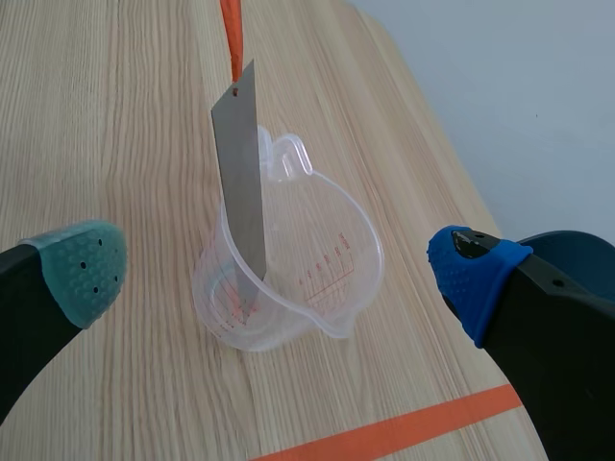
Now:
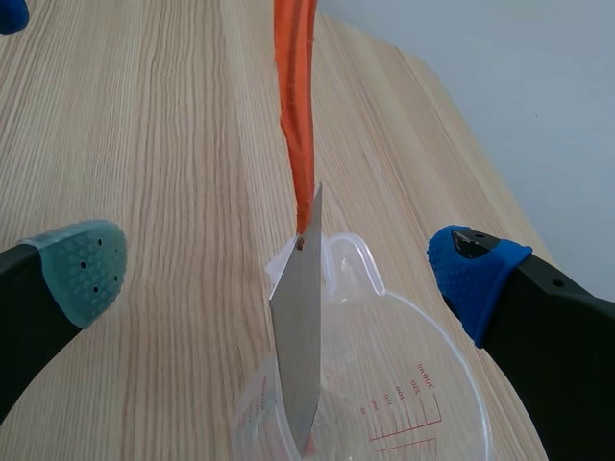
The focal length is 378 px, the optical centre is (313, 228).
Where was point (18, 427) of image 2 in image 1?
hidden
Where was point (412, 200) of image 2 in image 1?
[358, 138]
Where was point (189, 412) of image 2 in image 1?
[159, 272]
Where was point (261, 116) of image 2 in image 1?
[222, 55]
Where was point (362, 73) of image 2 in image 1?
[319, 26]
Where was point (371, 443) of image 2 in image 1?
[305, 303]
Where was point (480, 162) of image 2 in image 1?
[425, 115]
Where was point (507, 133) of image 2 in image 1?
[458, 96]
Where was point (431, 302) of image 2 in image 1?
[368, 218]
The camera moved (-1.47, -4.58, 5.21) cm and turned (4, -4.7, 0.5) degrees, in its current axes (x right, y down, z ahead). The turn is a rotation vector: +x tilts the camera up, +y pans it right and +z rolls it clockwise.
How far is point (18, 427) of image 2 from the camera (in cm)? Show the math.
In image 1: hidden, so can't triangulate
Estimated depth ≈ 15.0 cm
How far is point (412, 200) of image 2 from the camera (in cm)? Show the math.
In image 1: (358, 138)
Lens distortion: small
Without the rotation = (358, 138) rotated by (-4, 4.7, -0.5) degrees = (388, 164)
Shift in y = 164 - 200 = -36 px
Pixels from centre = 164 - 228 = -64 px
Depth = (focal length * move down - pixels from centre * move ahead) / shift = (378 * (-4.58) - (-64) * 5.21) / (-36) = (-1731.24 - (-333.44)) / (-36) = -1397.8 / (-36) = 38.8 cm
